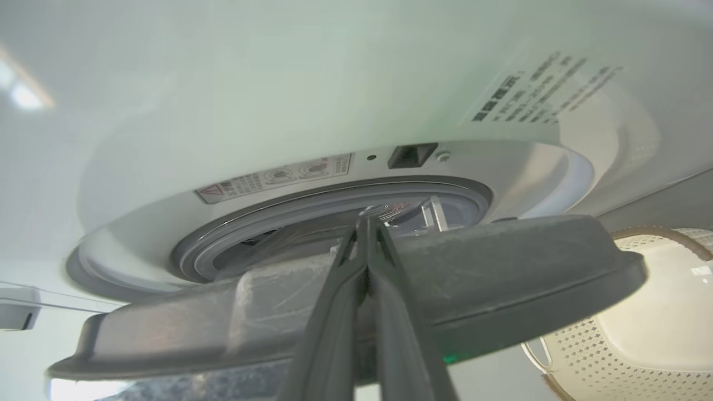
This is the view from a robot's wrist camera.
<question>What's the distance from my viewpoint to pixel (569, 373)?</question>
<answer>Close to 42.4cm.</answer>
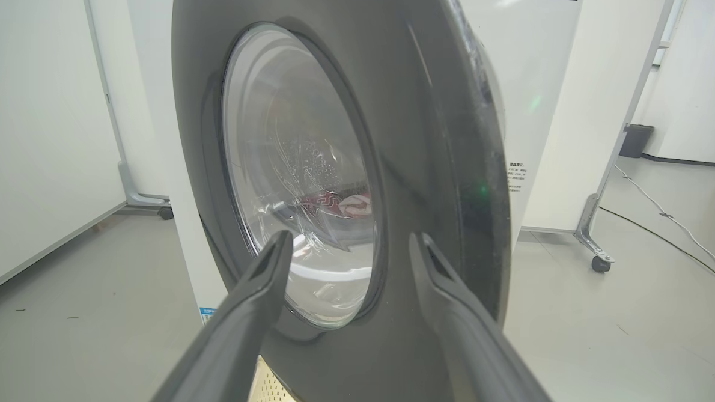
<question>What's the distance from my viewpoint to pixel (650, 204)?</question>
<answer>Close to 160.4cm.</answer>
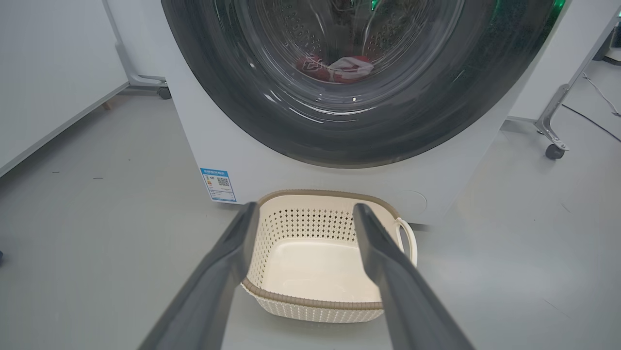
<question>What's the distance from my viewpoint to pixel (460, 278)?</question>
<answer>Close to 51.5cm.</answer>
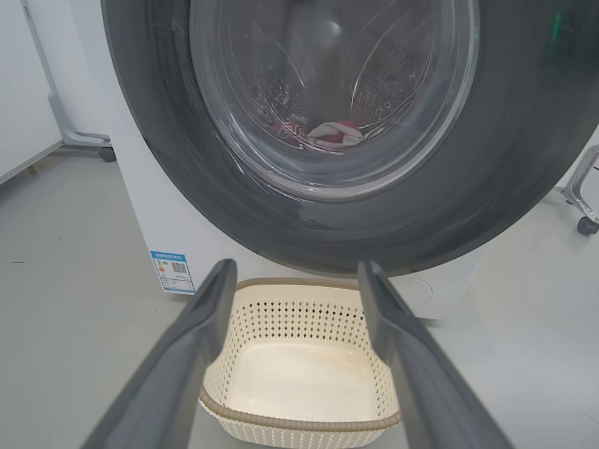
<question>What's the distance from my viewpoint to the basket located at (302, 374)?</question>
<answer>Close to 51.7cm.</answer>
